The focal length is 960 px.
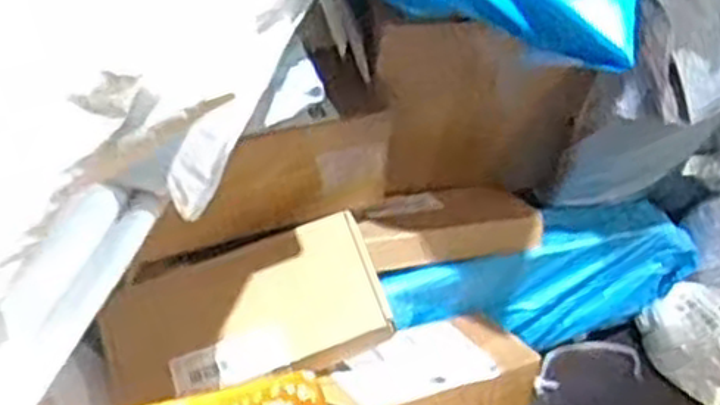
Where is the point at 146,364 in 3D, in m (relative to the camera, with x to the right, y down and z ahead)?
(-0.145, 0.113, 0.681)

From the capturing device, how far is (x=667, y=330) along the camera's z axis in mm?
817

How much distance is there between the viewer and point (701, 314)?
81.0 centimetres

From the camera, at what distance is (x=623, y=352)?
83.8 centimetres

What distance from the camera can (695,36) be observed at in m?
0.700

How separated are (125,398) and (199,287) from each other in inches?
3.53

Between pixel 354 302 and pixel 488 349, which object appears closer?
pixel 354 302

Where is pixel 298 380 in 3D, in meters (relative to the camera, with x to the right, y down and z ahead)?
(-0.027, 0.081, 0.437)

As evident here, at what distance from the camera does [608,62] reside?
0.521 meters

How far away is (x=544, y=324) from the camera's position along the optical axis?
81.8 cm

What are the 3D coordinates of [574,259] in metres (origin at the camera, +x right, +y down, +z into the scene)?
(0.174, 0.046, 0.762)

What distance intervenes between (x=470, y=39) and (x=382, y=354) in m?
0.237

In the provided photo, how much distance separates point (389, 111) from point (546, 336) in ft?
0.857

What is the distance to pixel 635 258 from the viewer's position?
81.2 cm

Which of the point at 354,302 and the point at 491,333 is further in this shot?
the point at 491,333

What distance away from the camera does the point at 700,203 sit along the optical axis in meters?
0.834

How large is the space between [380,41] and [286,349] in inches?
8.59

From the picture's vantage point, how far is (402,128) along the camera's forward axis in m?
0.716

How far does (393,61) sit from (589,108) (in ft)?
0.605

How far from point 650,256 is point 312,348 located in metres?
0.334
